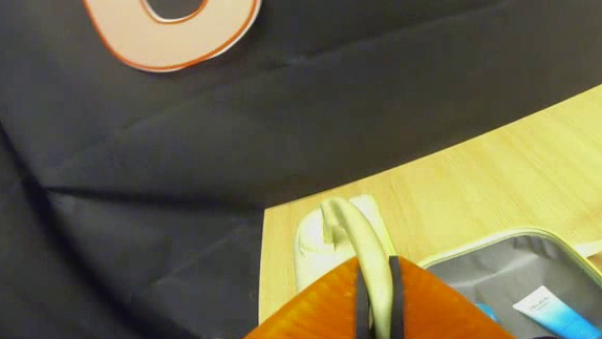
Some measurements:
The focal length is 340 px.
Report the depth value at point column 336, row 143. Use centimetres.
62.6 centimetres.
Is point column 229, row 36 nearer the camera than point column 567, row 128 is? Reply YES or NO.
YES.
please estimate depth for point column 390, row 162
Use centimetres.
Roughly 67.9 centimetres from the viewpoint.
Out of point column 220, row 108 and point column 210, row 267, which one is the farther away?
It's point column 210, row 267.
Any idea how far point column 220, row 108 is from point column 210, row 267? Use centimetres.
Somewhere around 46.0 centimetres.
